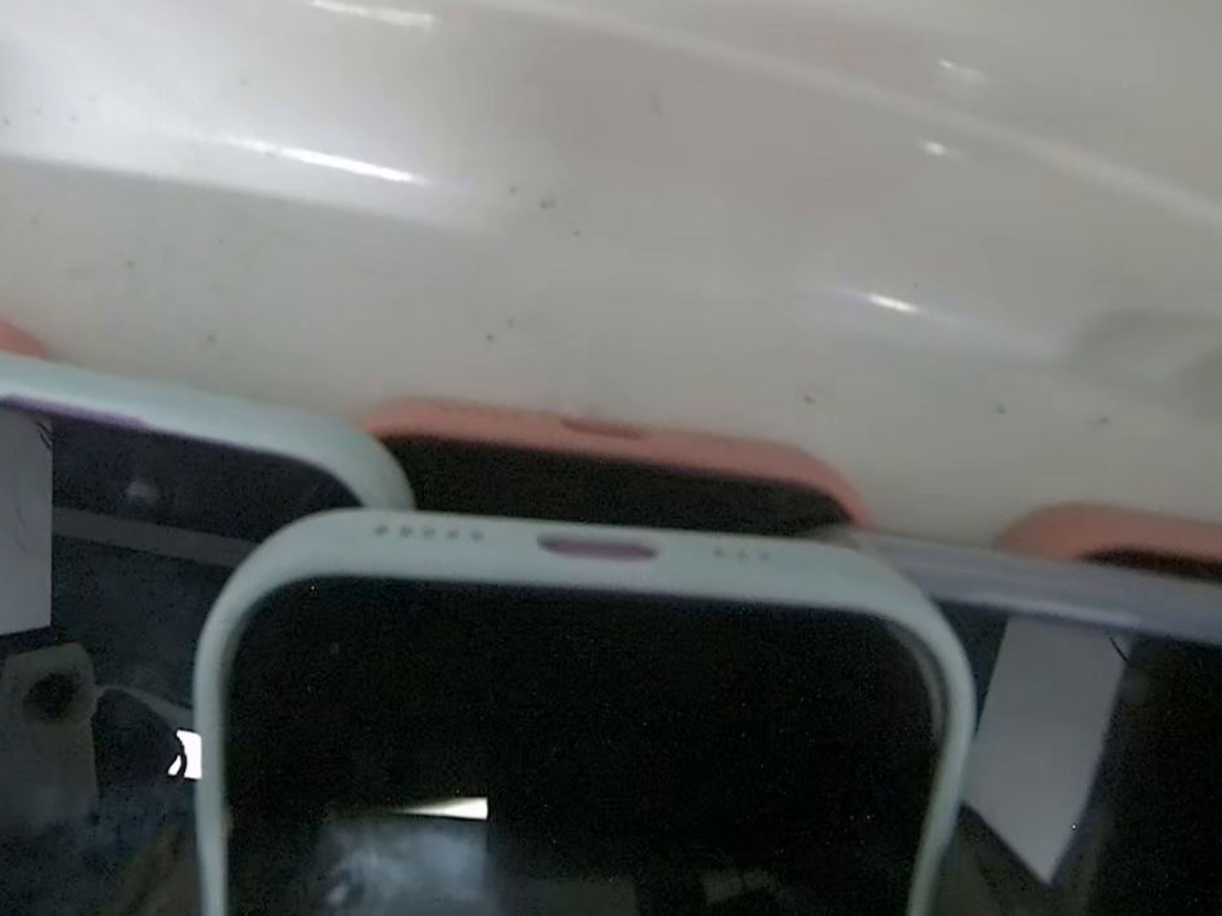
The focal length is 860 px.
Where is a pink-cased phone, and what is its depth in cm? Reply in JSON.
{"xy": [413, 418], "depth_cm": 11.2}
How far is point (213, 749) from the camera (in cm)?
7.0
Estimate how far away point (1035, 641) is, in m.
0.10
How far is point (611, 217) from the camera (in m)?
0.12
